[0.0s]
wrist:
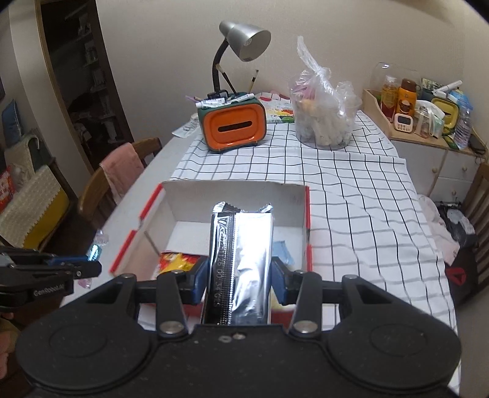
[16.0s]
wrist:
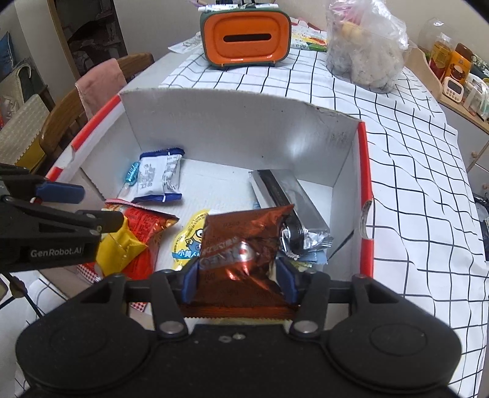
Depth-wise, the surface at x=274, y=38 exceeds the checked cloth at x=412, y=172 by 4.2 inches.
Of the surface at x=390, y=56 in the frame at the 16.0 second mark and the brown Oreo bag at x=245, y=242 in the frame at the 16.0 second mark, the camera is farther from the surface at x=390, y=56 in the frame at the 16.0 second mark.
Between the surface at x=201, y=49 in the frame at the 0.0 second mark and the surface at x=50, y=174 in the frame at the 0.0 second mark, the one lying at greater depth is the surface at x=50, y=174 in the frame at the 0.0 second mark.
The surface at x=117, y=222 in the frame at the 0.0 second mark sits 20.5 inches from the camera.
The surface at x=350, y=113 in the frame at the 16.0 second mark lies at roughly 13.9 inches from the camera.
